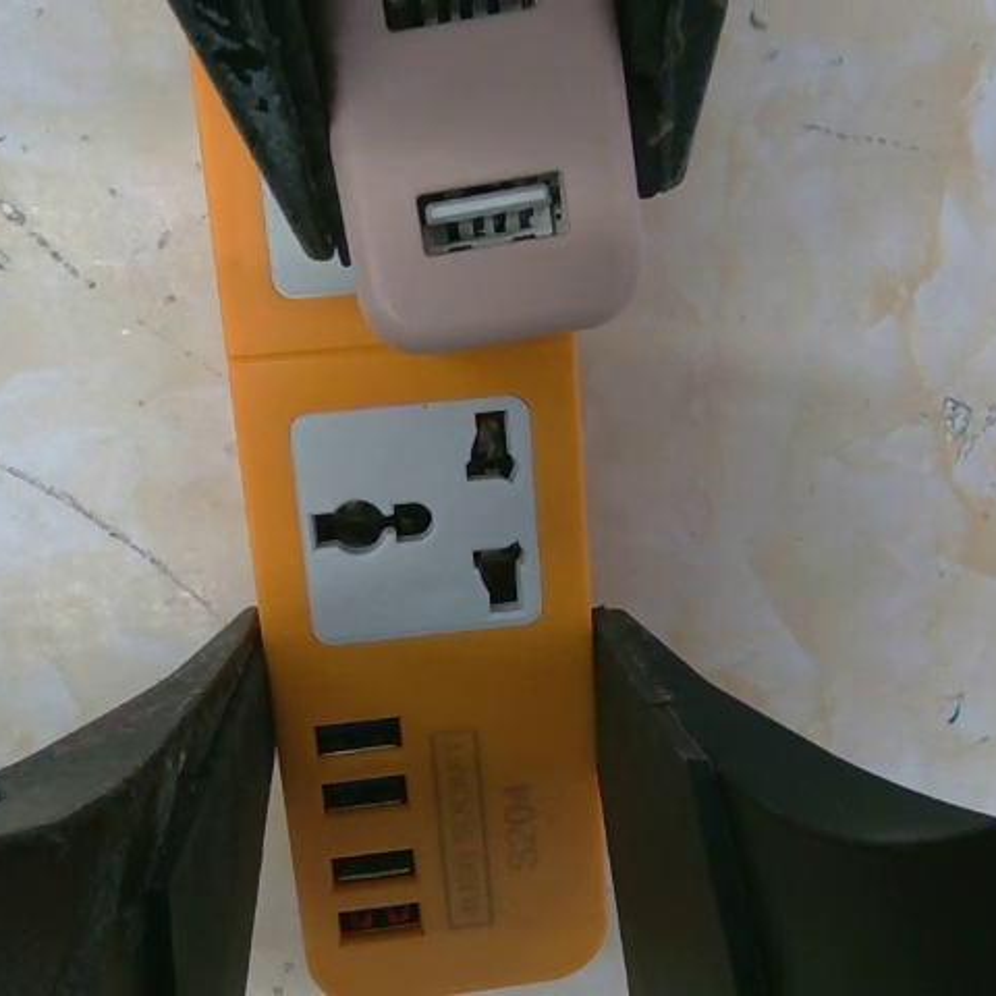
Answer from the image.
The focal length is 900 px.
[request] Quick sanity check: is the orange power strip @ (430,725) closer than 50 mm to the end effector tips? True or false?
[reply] True.
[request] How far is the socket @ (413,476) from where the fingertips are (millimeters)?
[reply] Distance is 34 mm.
